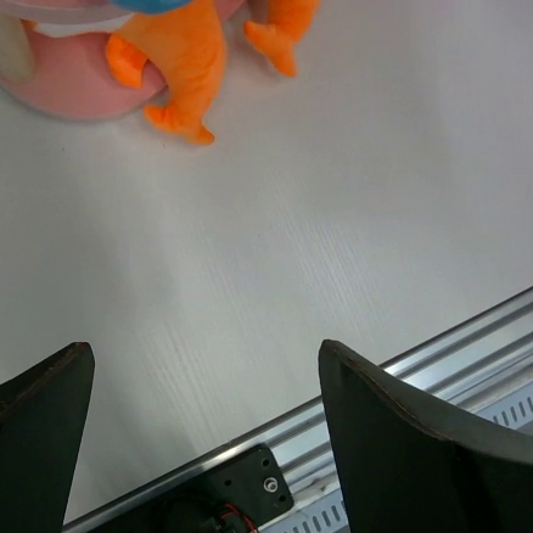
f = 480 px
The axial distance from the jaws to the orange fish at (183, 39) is 28.0 centimetres.
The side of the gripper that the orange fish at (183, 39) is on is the left.
